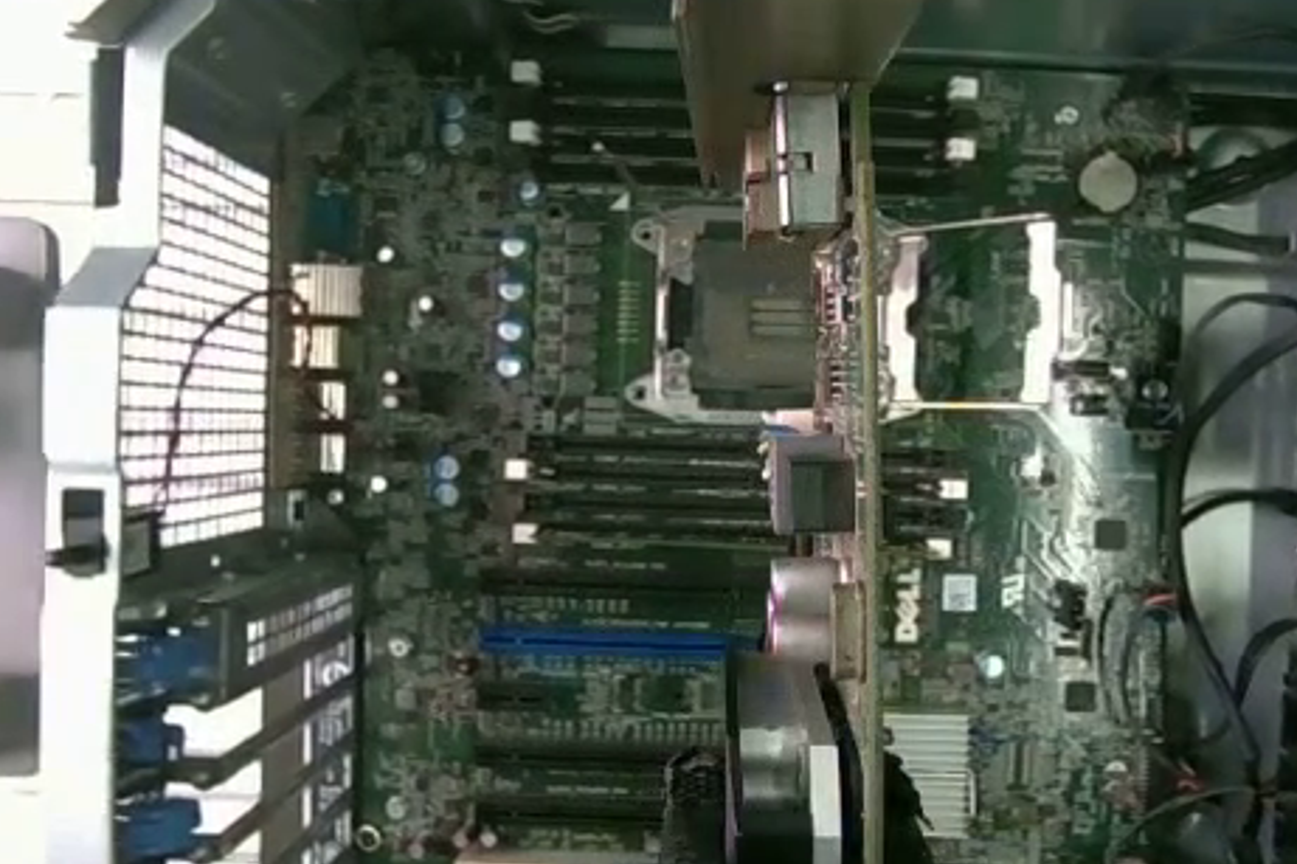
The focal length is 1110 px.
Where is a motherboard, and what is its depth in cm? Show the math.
Position in the image: (578, 367)
Endpoints: (326, 477), (1153, 481)
Apparent span = √((1153 − 326)² + (481 − 477)²) = 827 px
Actual span ≈ 28.9 cm
Distance from the camera = focal length × actual span / apparent span = 1110 × 28.9 / 827 = 38.8 cm
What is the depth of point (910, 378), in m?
0.378
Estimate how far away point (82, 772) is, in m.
0.243
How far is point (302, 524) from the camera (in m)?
0.369
